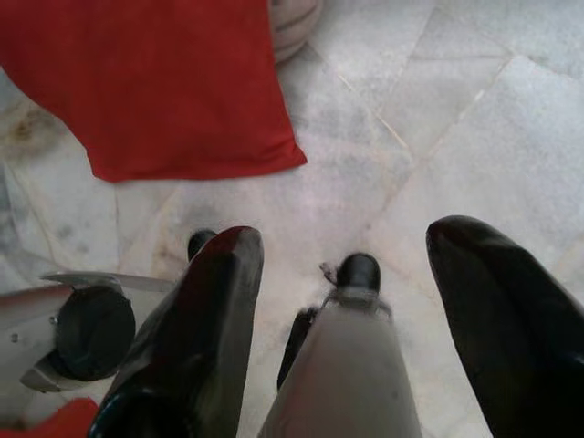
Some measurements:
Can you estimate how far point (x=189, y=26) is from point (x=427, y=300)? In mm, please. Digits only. 523
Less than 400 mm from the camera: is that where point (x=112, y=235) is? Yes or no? No
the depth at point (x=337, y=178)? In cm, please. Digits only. 62.5
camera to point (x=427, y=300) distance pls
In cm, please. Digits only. 60.7
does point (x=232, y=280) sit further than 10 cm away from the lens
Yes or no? No
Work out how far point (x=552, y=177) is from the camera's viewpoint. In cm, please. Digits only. 56.7
